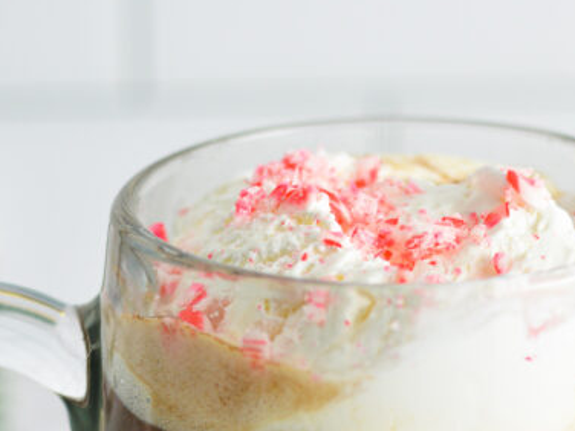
The true length of the crushed peppermint topping, not its pixel size, is 5.8 centimetres.
The distance from the camera to the mug rim is 34.1 centimetres.
The crushed peppermint topping appears at a camera distance of 37.0 centimetres.
